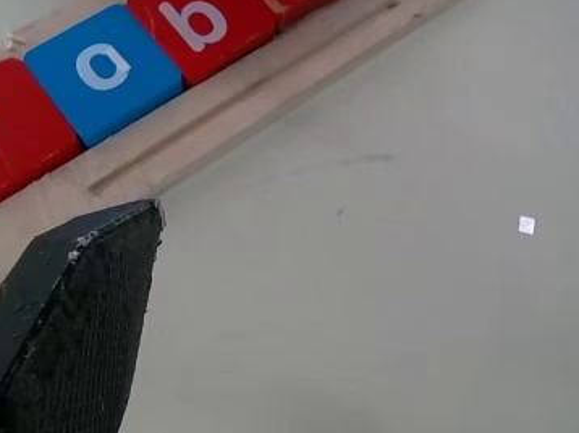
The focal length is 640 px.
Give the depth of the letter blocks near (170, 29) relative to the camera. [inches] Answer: 6.5
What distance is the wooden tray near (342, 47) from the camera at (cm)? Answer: 17.9
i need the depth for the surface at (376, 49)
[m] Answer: 0.180
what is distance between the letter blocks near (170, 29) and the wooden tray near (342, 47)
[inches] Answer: 1.9
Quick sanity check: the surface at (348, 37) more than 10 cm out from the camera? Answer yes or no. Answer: Yes
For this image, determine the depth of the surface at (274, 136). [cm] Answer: 17.0
